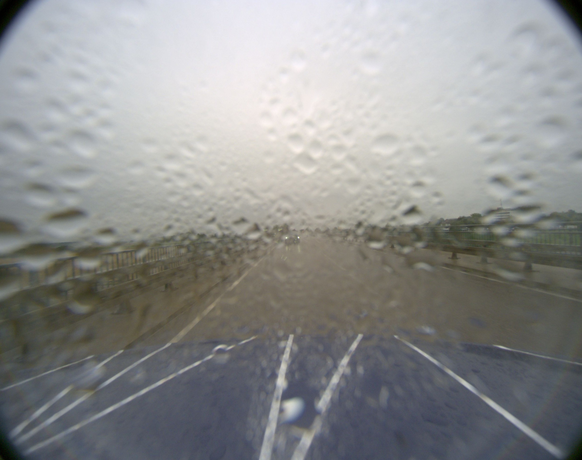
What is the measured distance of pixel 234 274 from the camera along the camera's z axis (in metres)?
7.59

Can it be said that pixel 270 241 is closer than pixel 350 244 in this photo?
No

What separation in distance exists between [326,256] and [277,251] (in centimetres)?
518

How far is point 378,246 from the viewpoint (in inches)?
637

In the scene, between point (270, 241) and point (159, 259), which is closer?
point (159, 259)

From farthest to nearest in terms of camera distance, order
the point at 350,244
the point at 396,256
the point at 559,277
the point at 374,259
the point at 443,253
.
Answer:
the point at 350,244, the point at 396,256, the point at 374,259, the point at 443,253, the point at 559,277

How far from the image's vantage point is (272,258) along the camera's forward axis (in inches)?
480

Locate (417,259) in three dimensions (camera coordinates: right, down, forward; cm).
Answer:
(589, 129, 957)

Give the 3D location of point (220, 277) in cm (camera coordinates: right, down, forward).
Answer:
(-247, 157, 704)

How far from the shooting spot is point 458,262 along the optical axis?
8268 millimetres

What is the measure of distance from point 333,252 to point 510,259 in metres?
8.69

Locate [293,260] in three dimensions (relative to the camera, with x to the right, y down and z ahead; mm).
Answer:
(55, 1523, 10863)

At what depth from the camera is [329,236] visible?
37.9m

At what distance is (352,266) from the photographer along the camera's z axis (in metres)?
8.80

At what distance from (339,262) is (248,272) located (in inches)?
175

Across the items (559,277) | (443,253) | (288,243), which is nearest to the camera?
(559,277)

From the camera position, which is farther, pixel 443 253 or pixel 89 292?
pixel 443 253

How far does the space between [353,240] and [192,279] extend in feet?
64.8

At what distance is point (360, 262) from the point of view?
31.8ft

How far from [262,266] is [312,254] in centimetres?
445

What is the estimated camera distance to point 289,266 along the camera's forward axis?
9228 mm

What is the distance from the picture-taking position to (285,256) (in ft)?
42.8

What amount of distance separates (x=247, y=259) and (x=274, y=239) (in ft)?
70.2
